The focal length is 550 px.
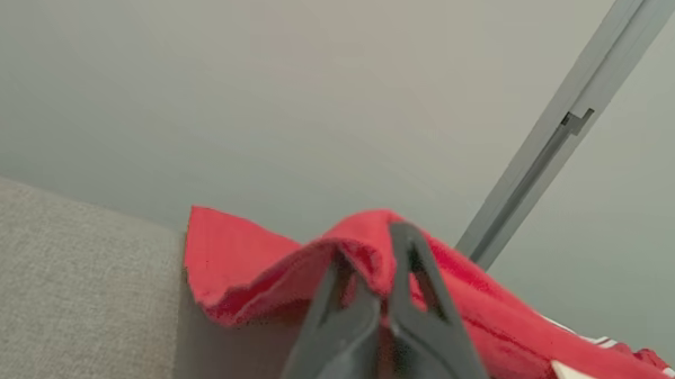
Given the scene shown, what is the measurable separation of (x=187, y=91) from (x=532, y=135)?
376 millimetres

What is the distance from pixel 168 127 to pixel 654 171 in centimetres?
57.1

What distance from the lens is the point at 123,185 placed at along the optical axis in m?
0.606

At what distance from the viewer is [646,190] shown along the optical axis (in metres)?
0.670

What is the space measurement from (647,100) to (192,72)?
1.649 ft

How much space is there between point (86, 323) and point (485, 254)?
0.548m

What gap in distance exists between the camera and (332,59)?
0.560m

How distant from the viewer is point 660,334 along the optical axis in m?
0.787

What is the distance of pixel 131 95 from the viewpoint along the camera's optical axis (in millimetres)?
564

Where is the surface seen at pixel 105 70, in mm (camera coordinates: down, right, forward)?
(-113, -218, 550)

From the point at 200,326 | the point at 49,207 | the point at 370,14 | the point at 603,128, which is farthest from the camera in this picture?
the point at 603,128

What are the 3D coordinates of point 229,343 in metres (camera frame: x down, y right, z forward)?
(0.072, -0.050, 0.262)

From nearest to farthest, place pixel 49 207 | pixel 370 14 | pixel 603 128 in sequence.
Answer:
pixel 49 207
pixel 370 14
pixel 603 128

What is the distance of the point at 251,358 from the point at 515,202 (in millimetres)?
492

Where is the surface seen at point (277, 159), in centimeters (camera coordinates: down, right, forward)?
(-3.2, -6.3, 60.6)

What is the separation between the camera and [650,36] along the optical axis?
1.899 feet

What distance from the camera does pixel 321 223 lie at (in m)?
0.648

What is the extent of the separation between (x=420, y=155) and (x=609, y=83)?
22.9 cm

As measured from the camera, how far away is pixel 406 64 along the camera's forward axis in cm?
56.8

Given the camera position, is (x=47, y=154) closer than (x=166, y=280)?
No

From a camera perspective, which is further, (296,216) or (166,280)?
(296,216)

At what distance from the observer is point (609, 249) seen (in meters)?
0.708

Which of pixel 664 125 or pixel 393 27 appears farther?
pixel 664 125
